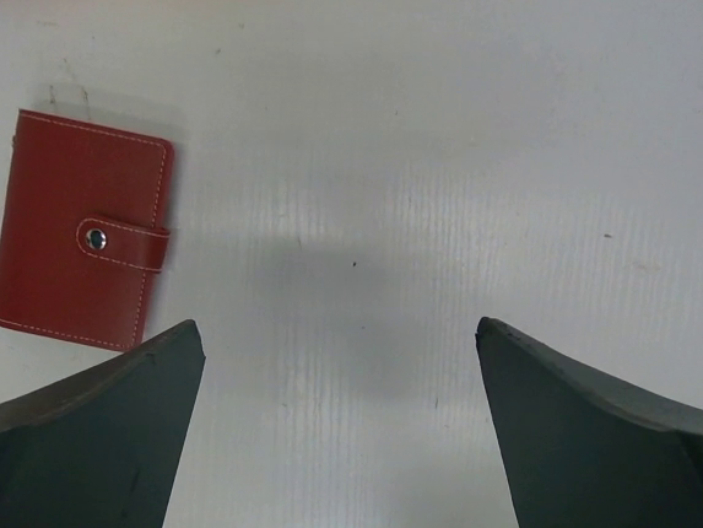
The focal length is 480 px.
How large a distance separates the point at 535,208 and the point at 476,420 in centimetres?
11.6

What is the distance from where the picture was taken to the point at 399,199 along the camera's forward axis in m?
0.25

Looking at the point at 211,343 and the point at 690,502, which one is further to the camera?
the point at 211,343

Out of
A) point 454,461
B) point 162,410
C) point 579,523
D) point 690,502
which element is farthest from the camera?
point 454,461

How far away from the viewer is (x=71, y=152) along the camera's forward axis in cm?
22.6

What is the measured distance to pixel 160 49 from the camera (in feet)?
0.80

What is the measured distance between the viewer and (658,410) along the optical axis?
0.08 metres

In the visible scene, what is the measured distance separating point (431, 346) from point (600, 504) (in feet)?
0.57

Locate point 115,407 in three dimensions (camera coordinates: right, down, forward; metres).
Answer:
(-0.046, 0.028, 0.090)

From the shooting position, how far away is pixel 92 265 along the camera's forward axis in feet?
0.75

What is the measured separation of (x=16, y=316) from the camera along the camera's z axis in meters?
0.23

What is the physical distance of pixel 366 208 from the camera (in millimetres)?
246

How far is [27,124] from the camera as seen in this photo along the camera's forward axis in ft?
0.73

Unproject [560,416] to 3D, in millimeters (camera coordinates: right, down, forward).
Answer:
(41, 30, 93)

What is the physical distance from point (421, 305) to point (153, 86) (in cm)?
17.8

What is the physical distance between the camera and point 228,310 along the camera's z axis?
0.820 feet

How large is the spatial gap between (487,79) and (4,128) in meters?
0.25

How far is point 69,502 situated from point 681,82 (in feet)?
0.98

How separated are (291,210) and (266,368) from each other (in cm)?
8.5

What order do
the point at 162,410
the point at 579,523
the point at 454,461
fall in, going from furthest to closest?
1. the point at 454,461
2. the point at 162,410
3. the point at 579,523

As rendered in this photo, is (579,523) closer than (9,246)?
Yes

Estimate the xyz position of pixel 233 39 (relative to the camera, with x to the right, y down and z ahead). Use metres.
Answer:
(-0.061, -0.115, 0.243)
